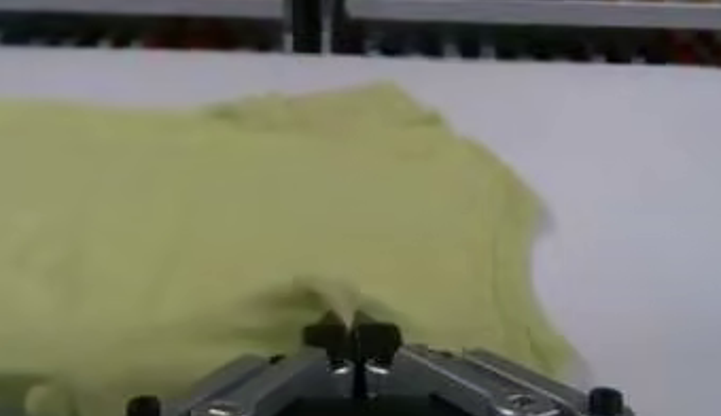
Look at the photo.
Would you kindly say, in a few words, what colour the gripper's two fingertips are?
Black
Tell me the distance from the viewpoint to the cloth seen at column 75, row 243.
Close to 451 mm.
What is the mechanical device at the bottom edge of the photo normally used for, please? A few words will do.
Gripping and holding objects
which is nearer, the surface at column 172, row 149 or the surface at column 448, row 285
The surface at column 448, row 285 is nearer.
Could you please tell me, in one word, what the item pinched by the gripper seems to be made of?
Fabric
